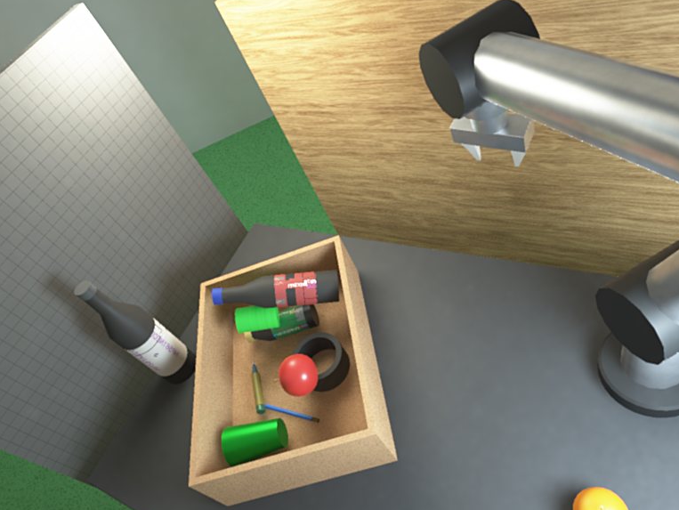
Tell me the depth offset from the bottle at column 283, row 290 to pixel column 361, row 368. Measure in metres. -0.129 m
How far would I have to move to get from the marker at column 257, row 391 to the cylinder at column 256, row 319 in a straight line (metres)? 0.133 m
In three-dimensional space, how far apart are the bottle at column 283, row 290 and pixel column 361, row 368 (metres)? 0.218 m
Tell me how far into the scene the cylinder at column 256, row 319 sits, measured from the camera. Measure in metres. 0.955 m
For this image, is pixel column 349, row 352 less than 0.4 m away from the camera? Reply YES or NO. NO
